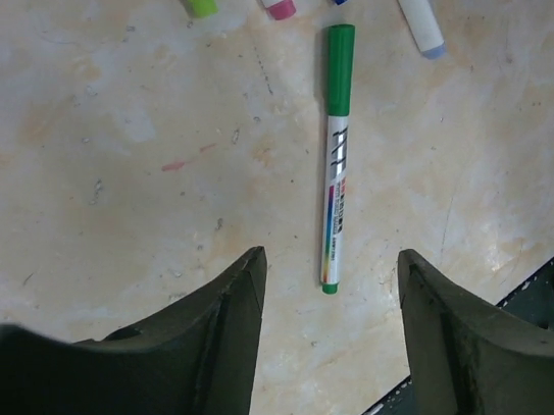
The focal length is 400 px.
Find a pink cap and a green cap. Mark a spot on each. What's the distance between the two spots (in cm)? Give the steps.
Pink cap: at (282, 9), depth: about 16.5 cm
Green cap: at (341, 34), depth: about 17.8 cm
Difference in the image plane: about 2.5 cm
Depth difference = 17.8 - 16.5 = 1.3 cm
Straight-line distance = sqrt(difference in the image plane^2 + depth difference^2) = sqrt(2.5^2 + 1.3^2) = 2.8 cm
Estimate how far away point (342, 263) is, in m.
0.23
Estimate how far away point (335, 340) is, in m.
0.25
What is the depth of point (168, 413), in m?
0.06
